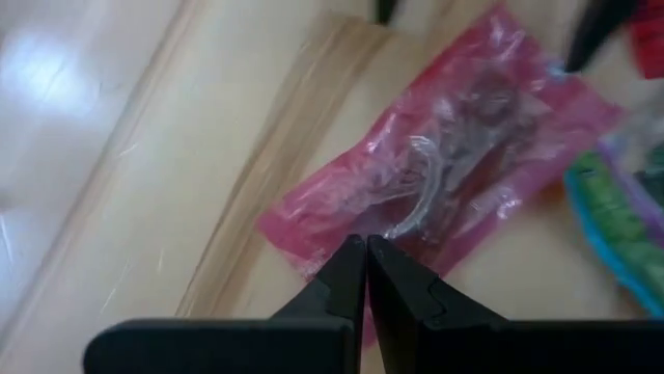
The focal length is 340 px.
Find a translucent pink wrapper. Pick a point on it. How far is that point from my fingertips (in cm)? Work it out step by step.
Where the fingertips would meet: pixel (366, 249), depth ≈ 11.0 cm
Translucent pink wrapper: pixel (480, 134), depth ≈ 11.8 cm
Forward = object depth - fingertip depth = 11.8 - 11.0 = 0.8 cm
Right of the fingertips ≈ 4.1 cm
Down from the fingertips ≈ -3.9 cm
Total distance = √(forward² + right² + down²) = √(0.8² + 4.1² + (-3.9)²) = 5.7 cm
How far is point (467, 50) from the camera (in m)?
0.125
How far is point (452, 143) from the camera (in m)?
0.119
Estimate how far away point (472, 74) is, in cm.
12.3
